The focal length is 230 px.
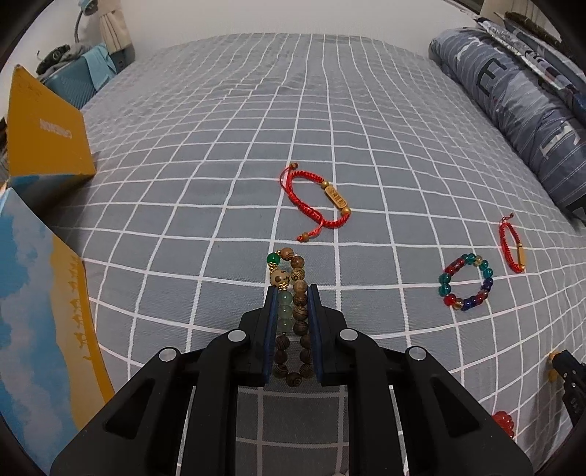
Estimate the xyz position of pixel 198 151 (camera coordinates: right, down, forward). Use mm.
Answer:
(-118, -113, 252)

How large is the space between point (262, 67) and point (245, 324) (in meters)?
0.648

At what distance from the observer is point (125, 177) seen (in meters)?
0.225

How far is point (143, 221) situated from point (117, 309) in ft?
0.293

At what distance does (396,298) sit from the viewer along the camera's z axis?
0.493 ft

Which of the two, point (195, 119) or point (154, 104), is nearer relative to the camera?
point (195, 119)

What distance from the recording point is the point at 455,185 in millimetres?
232

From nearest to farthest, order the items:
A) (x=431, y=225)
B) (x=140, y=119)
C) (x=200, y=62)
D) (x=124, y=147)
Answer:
1. (x=431, y=225)
2. (x=124, y=147)
3. (x=140, y=119)
4. (x=200, y=62)

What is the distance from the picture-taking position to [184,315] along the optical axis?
0.458ft

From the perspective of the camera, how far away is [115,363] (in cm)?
11.4

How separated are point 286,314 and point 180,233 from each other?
4.82 inches

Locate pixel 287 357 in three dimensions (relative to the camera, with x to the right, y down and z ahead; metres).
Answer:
(-0.002, 0.062, 0.108)

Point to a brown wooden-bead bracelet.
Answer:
[293, 322]

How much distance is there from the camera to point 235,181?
0.715ft

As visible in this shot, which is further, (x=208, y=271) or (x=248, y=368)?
(x=208, y=271)

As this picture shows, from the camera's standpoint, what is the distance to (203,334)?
0.133 metres

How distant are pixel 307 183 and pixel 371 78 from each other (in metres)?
0.495

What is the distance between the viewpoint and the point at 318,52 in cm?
55.2
